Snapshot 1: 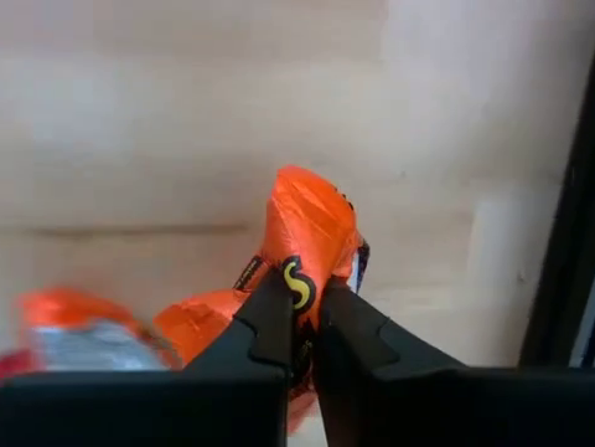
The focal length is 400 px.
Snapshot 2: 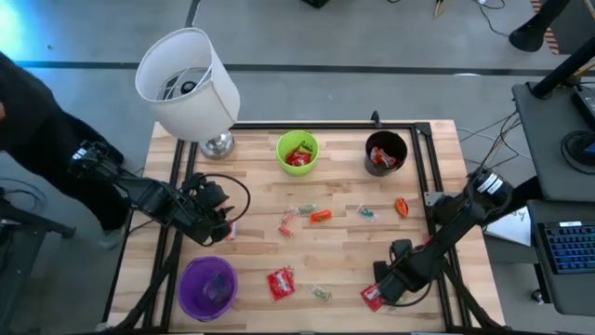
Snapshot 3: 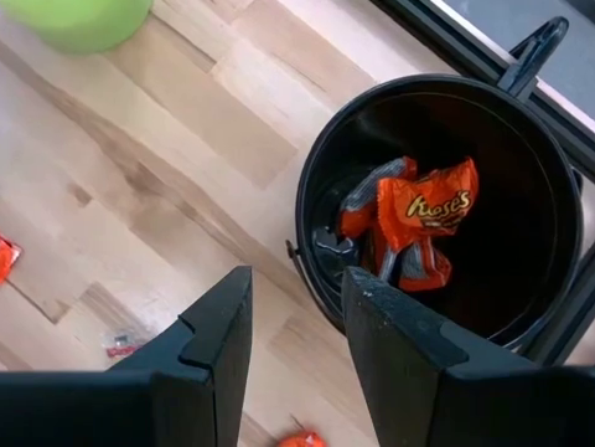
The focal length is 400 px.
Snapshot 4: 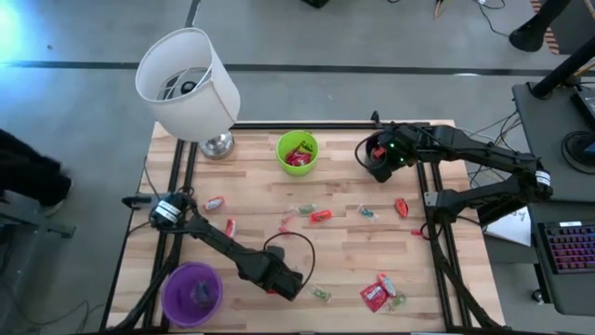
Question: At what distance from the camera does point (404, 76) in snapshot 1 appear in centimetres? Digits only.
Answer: 12.9

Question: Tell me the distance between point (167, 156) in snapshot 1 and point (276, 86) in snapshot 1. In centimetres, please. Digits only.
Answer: 3.8

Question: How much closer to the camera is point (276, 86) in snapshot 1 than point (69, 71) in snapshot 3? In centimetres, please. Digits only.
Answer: 18.5

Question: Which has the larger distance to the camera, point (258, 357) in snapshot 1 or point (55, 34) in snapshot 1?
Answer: point (55, 34) in snapshot 1

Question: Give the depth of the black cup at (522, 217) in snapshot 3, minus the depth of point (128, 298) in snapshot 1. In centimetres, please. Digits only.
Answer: 12.0

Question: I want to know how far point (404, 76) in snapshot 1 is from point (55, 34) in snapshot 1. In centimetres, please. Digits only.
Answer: 10.0

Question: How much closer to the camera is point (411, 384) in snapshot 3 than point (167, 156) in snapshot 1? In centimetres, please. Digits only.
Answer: 4.4

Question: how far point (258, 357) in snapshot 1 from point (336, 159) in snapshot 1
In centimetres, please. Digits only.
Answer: 8.3

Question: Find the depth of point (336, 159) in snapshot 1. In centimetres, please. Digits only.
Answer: 13.1

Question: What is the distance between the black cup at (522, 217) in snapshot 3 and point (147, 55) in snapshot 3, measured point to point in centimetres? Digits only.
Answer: 29.2

